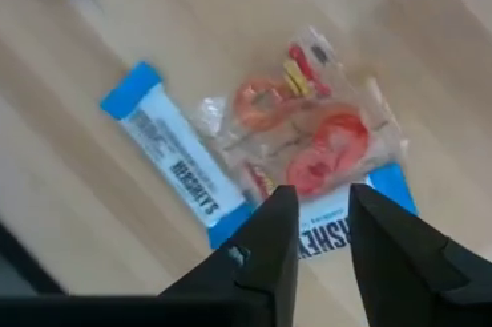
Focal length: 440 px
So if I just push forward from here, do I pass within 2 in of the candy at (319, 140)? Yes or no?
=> yes
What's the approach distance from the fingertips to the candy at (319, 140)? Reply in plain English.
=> Along where the gripper points, the separation between its tips and the candy at (319, 140) is 8.8 cm.
